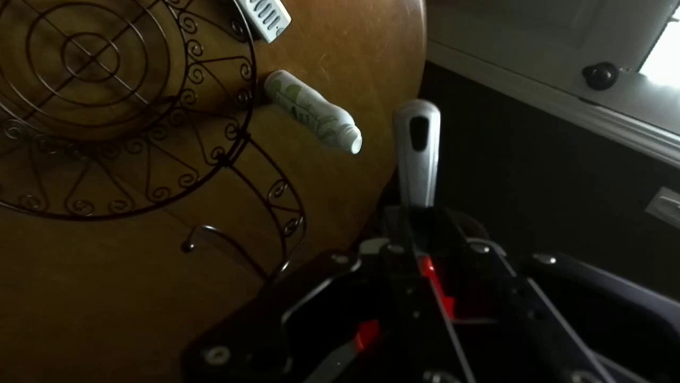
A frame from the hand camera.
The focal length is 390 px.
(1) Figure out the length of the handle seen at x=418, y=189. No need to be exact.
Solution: Approx. 43 millimeters.
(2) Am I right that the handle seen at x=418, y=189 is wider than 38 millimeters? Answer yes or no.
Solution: No.
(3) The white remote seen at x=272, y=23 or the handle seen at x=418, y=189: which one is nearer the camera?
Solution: The handle.
